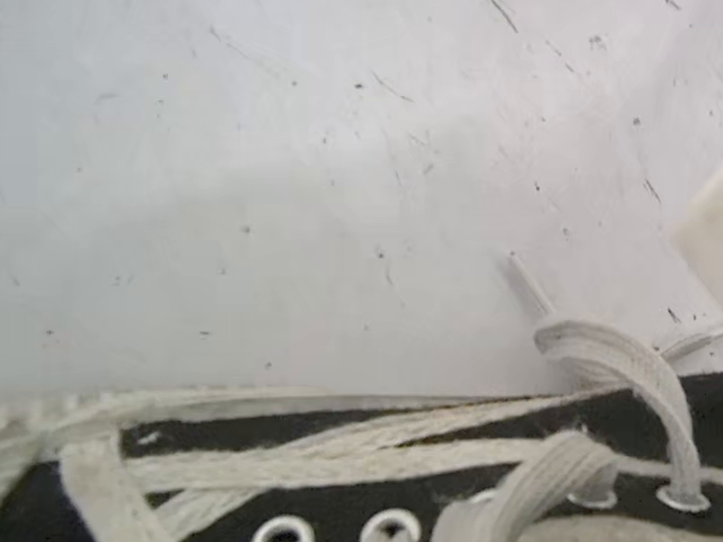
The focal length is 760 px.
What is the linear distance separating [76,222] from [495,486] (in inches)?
3.78

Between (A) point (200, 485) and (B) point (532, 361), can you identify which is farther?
(B) point (532, 361)

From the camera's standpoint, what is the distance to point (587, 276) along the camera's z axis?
18.3cm

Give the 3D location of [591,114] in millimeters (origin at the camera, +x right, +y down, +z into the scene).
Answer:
(59, -38, 189)

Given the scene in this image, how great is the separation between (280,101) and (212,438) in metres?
0.075

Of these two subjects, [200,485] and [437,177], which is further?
[437,177]

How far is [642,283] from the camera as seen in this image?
0.186m

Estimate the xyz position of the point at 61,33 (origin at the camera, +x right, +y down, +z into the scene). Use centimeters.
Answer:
(-5.0, -4.0, 16.8)

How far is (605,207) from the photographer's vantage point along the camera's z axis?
187 millimetres

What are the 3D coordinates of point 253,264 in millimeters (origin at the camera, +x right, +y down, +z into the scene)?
(-19, -1, 169)

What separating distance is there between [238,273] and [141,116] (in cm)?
3.2

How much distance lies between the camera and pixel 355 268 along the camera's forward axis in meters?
0.173

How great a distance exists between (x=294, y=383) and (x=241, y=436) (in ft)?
0.145

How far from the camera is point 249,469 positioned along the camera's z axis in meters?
0.118

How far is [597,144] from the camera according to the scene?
188mm

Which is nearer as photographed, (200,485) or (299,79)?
(200,485)

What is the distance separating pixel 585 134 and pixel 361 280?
0.220 feet

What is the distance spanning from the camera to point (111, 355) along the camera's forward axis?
16.2 cm

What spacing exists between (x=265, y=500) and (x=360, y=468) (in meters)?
0.013

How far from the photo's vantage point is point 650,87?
0.636 ft

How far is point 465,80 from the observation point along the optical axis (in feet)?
0.600
